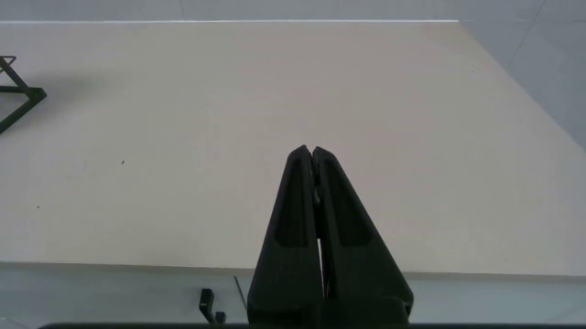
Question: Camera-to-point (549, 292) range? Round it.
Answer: 0.29 meters

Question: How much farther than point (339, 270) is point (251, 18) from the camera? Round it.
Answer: 0.57 meters

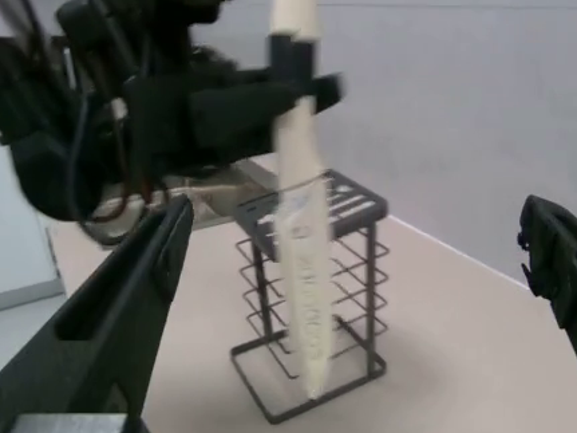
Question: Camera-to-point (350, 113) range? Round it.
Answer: 0.94 meters

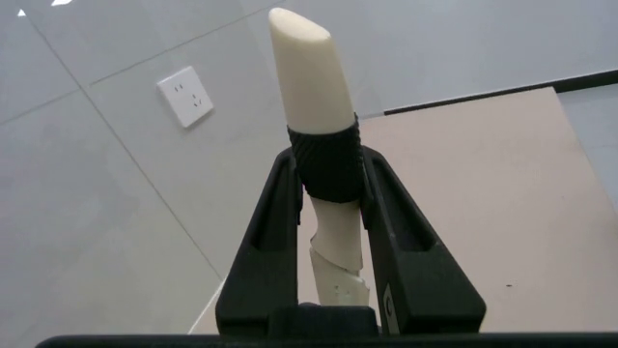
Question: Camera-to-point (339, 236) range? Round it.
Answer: 0.12 meters

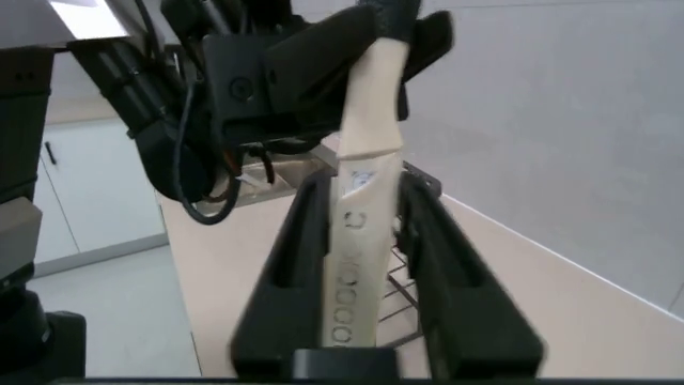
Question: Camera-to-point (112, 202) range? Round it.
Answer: 1.65 meters

